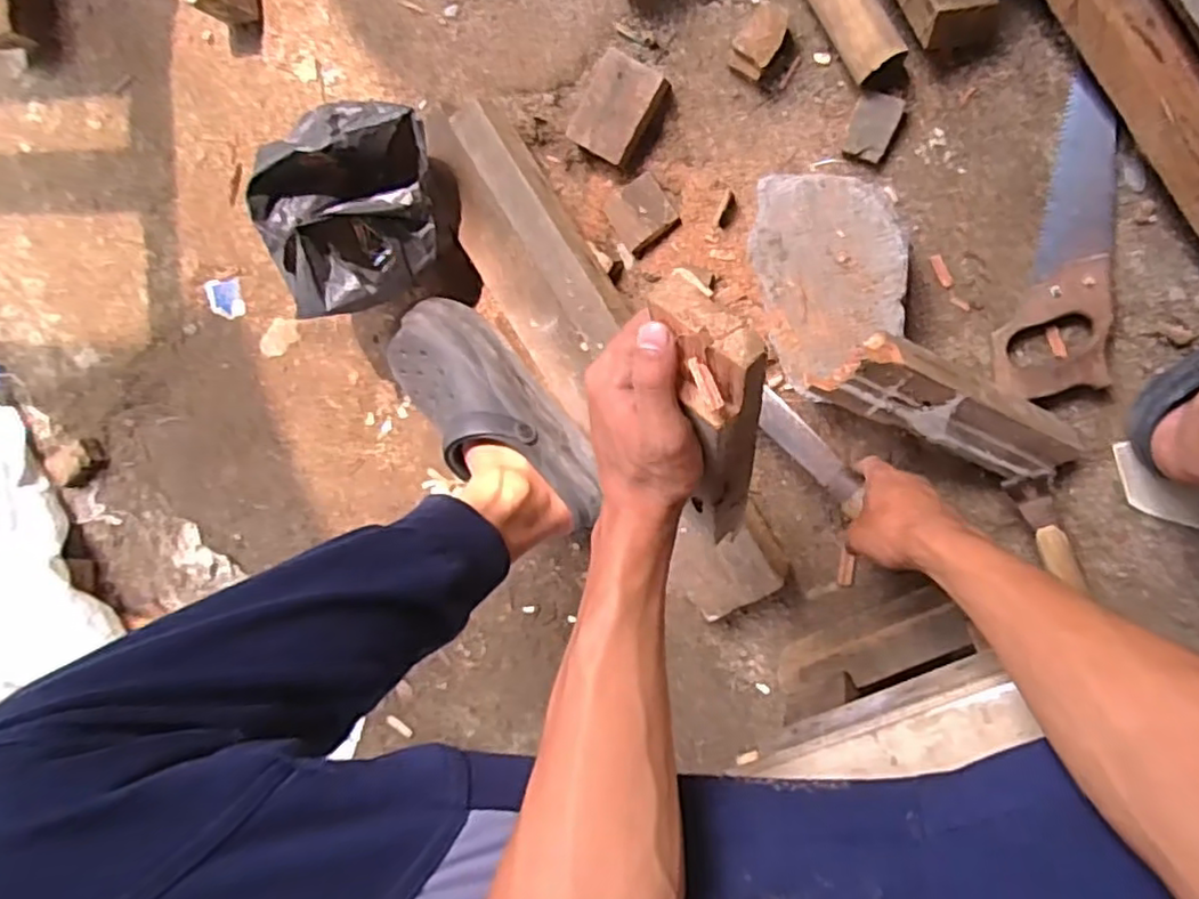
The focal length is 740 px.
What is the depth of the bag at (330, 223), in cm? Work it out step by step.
Edges: (344, 101), (344, 313)
True span ≈ 19.8 cm
Apparent span = 313 − 101 = 212 px
Distance from the camera = focal length × true span ÷ apparent span = 740 × 19.8 ÷ 212 = 69.1 cm
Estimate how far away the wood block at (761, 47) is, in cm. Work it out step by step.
Edges: (782, 7), (738, 75)
True span ≈ 7.5 cm
Apparent span = √((782 − 738)² + (75 − 7)²) = 81 px
Distance from the camera = focal length × true span ÷ apparent span = 740 × 7.5 ÷ 81 = 68.5 cm
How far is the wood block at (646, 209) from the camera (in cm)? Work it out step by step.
Edges: (621, 186), (656, 244)
True span ≈ 6.7 cm
Apparent span = √((656 − 621)² + (244 − 186)²) = 68 px
Distance from the camera = focal length × true span ÷ apparent span = 740 × 6.7 ÷ 68 = 72.9 cm
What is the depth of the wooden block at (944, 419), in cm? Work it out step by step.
Edges: (853, 354), (1078, 461)
True span ≈ 20.2 cm
Apparent span = √((1078 − 853)² + (461 − 354)²) = 249 px
Distance from the camera = focal length × true span ÷ apparent span = 740 × 20.2 ÷ 249 = 60.0 cm
